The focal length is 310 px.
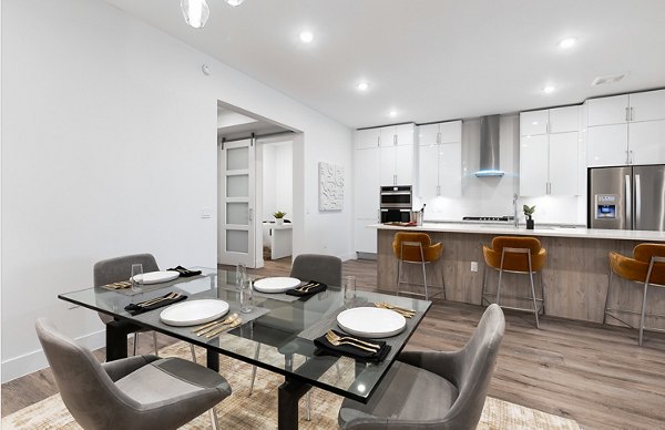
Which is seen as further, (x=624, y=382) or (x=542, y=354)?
(x=542, y=354)

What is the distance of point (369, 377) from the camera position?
3.07ft

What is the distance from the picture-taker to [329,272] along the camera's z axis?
2.16m

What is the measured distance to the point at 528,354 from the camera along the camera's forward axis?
8.16 feet

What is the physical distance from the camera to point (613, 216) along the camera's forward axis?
14.6ft

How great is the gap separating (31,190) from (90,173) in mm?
381

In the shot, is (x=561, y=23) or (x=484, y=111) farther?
(x=484, y=111)

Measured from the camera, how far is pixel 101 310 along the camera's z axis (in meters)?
1.45

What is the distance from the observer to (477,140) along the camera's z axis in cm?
593

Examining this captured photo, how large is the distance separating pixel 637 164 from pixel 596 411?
13.7 feet

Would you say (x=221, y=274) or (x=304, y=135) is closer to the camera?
(x=221, y=274)

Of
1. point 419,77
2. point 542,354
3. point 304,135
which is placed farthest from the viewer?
point 304,135

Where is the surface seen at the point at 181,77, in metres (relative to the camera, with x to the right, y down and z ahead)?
(-1.51, -1.38, 3.09)

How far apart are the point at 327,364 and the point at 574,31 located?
370 cm

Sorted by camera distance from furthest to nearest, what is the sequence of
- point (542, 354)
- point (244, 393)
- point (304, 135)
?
point (304, 135)
point (542, 354)
point (244, 393)

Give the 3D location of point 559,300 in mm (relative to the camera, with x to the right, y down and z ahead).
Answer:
(2371, 898, 3232)

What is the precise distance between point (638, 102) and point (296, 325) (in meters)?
5.75

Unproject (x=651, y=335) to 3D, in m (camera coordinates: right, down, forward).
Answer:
(2.93, 1.10, 2.84)

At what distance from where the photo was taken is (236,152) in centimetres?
586

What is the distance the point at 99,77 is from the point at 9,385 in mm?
2281

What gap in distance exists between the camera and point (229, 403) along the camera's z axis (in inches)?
72.4

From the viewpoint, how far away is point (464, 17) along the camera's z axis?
2.70 meters

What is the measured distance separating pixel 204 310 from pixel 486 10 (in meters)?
3.10
